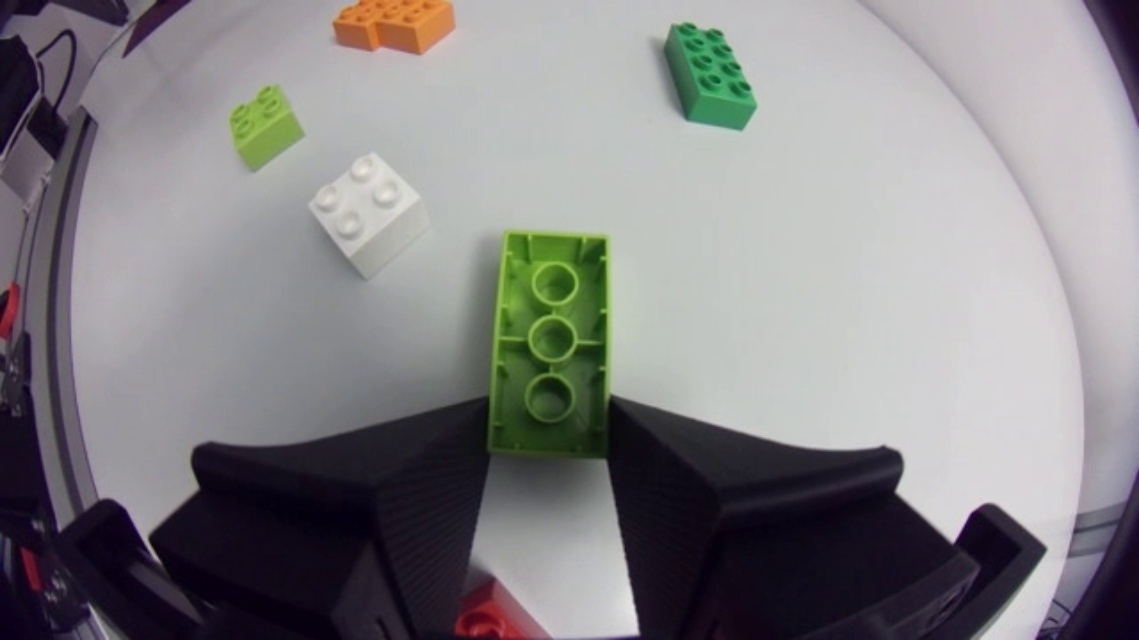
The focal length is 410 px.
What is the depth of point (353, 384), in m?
0.120
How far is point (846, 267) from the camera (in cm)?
15.1
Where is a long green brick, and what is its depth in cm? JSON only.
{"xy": [552, 303], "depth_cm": 10.9}
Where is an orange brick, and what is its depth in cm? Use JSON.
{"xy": [417, 20], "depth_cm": 16.3}
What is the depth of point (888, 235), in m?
0.162
